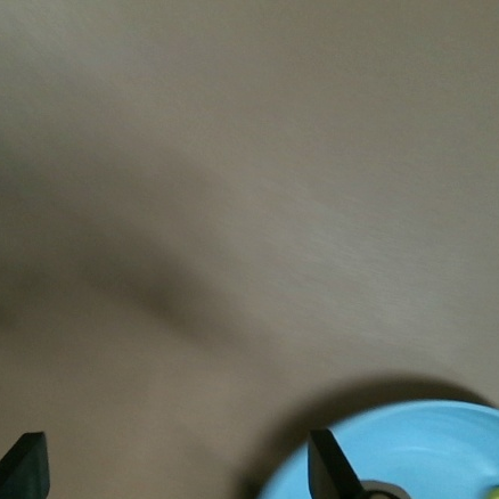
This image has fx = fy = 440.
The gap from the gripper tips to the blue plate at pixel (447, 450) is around 18.2 cm.
